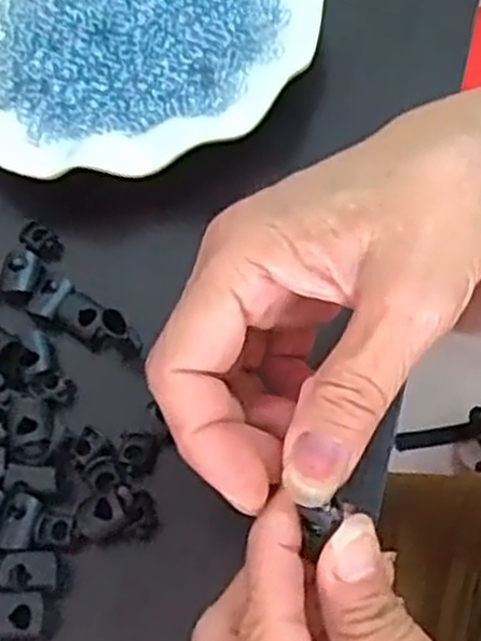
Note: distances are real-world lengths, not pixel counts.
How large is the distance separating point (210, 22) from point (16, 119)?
0.321 feet

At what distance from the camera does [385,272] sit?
0.212 metres

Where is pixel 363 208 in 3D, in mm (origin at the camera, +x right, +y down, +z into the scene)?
(33, -30, 218)

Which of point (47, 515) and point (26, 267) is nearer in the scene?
point (47, 515)

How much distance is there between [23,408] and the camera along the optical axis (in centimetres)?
30.4

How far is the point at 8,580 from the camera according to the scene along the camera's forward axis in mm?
284

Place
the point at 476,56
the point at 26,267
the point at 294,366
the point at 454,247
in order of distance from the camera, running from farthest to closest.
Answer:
the point at 476,56 → the point at 26,267 → the point at 294,366 → the point at 454,247

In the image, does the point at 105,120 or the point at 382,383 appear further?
the point at 105,120

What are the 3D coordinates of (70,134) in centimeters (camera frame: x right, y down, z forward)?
(-7.3, -8.0, 36.0)

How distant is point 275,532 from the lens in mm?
217

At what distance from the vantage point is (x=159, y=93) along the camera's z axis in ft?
1.205

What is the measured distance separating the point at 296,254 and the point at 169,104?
0.170 m

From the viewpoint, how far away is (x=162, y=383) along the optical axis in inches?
8.89

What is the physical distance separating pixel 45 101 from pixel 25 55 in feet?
0.099

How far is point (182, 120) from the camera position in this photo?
0.360 metres

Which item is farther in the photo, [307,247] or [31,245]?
[31,245]

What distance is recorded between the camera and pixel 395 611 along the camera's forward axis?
0.211 meters

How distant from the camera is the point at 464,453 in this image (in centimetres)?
98.7

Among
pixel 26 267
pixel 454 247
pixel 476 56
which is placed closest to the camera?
pixel 454 247

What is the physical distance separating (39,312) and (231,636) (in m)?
0.161

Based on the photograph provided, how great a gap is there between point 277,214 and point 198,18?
0.196m

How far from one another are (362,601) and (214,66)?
0.248 m

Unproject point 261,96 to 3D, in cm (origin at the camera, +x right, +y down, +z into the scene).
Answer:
(0.9, -9.7, 35.8)
